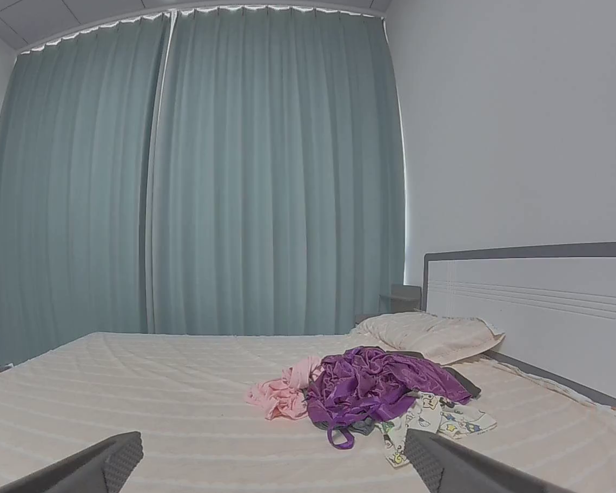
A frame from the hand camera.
Q1. Not the pixel distance, the real one: how far is the surface at column 166, row 116 from the surface at column 65, row 131 in feet?
A1. 2.8

Q2. Answer this for the image: the surface at column 323, row 140 closer to the camera than the surface at column 479, row 317? Reply YES or NO.
A2. NO

Q3. Range to the surface at column 79, row 272 in feet?
A3. 5.2

Q4. I'd like the distance from the camera to the surface at column 344, row 256. Report lengths in feet.
A4. 6.3

Q5. How far is the surface at column 344, row 256 from the surface at column 323, row 140 in feet?
A5. 2.7

